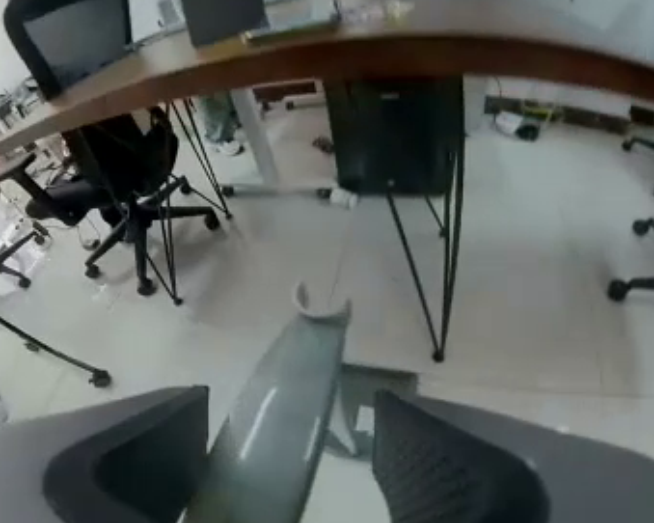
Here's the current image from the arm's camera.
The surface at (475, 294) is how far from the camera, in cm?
84.9 centimeters
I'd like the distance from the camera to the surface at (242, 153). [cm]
152.9 centimeters
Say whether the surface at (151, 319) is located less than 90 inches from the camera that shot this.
yep
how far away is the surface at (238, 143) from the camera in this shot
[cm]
157.1 centimeters
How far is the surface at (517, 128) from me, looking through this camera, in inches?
51.7 inches
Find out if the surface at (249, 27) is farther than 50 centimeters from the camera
nope
